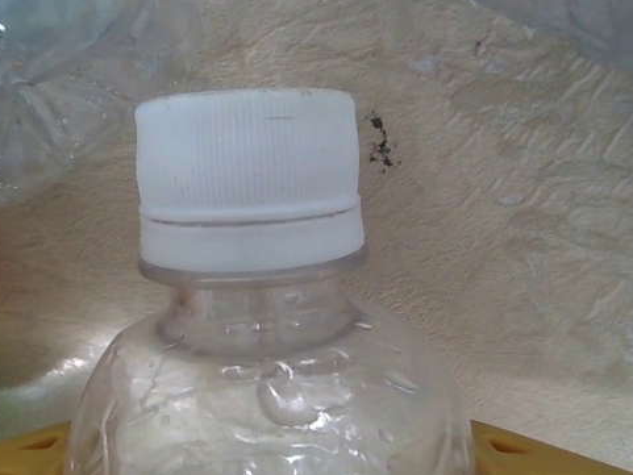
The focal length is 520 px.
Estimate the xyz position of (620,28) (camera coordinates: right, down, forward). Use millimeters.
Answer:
(53, -36, 96)

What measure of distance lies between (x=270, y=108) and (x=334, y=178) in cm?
1.2

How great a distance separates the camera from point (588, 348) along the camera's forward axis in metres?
0.11

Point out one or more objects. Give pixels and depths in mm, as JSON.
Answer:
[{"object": "white cap", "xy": [250, 182], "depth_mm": 61}]

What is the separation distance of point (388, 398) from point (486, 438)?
27 millimetres

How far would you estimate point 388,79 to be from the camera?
0.326ft

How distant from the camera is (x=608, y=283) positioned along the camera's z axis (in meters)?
0.11

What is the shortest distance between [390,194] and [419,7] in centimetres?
3.4

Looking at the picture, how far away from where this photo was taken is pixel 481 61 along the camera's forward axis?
0.10m

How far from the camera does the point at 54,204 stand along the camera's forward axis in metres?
0.11

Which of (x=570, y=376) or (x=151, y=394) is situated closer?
(x=151, y=394)

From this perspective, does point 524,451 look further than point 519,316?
No

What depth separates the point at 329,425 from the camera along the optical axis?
6.2 cm

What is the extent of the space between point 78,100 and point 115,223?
26 millimetres

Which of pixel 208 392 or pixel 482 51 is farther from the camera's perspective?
pixel 482 51

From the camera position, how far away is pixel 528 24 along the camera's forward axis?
3.80 inches

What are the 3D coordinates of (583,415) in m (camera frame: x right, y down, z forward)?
(0.056, 0.038, 0.112)

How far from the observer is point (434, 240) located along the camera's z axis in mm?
106
